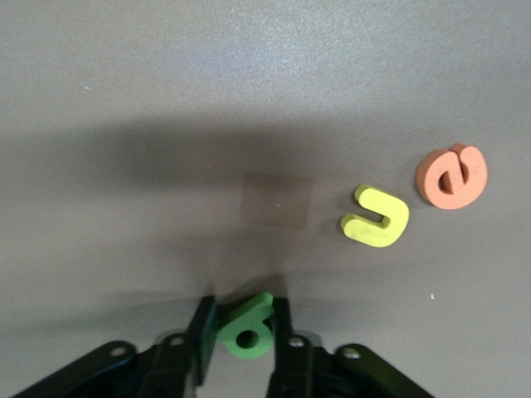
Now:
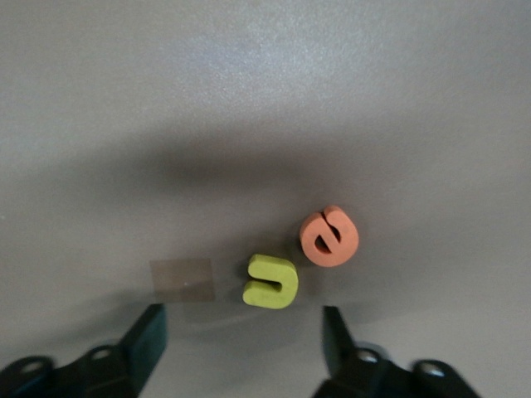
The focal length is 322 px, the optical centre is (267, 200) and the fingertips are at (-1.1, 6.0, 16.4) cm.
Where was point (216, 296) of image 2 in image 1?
[308, 225]
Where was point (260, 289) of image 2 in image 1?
[364, 222]
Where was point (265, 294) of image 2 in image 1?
[369, 229]
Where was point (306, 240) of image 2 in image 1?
[431, 175]
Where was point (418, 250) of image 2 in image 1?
out of view
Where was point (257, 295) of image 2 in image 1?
[360, 228]
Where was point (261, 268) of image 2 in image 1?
[373, 197]
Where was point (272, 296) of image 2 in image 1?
[376, 232]
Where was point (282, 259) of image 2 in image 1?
[394, 196]
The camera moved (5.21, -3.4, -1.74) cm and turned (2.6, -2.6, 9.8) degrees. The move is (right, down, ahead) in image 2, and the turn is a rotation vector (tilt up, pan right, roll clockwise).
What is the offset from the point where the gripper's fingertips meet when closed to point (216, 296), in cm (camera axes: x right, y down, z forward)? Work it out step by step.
In image 1: (308, 225)
Lens distortion: small
Corrected for the turn = (308, 225) rotated by (-2.6, 2.6, -9.8) degrees = (328, 231)
Disparity in x = 328 - 216 = 112 px
Pixels from centre = 328 - 267 = 61 px
Depth = (focal length * move right - pixels from centre * move ahead) / disparity = (322 * 5.21 - 61 * (-1.74)) / 112 = (1677.62 - (-106.14)) / 112 = 1783.76 / 112 = 15.9 cm
Right of the camera = (x - centre x) * depth / focal length = (216 - 267) * 15.9 / 322 = -2.5 cm
Down from the camera = (y - centre y) * depth / focal length = (296 - 200) * 15.9 / 322 = 4.7 cm
Offset = (right, down, depth) - fingertips = (-2.5, 4.7, 15.9) - (-1.1, 6.0, 16.4) = (-1.4, -1.3, -0.5) cm
Between the fingers? maybe
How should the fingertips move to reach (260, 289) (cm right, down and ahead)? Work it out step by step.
In image 1: (364, 222)
Lens distortion: small
Corrected for the turn = (364, 222) rotated by (-2.6, 2.6, -9.8) degrees = (384, 219)
Disparity in x = 384 - 260 = 124 px
Pixels from centre = 384 - 267 = 117 px
Depth = (focal length * move right - pixels from centre * move ahead) / disparity = (322 * 5.21 - 117 * (-1.74)) / 124 = (1677.62 - (-203.58)) / 124 = 1881.2 / 124 = 15.2 cm
Right of the camera = (x - centre x) * depth / focal length = (260 - 267) * 15.2 / 322 = -0.3 cm
Down from the camera = (y - centre y) * depth / focal length = (289 - 200) * 15.2 / 322 = 4.2 cm
Offset = (right, down, depth) - fingertips = (-0.3, 4.2, 15.2) - (-1.1, 6.0, 16.4) = (0.8, -1.8, -1.2) cm
Between the fingers? no
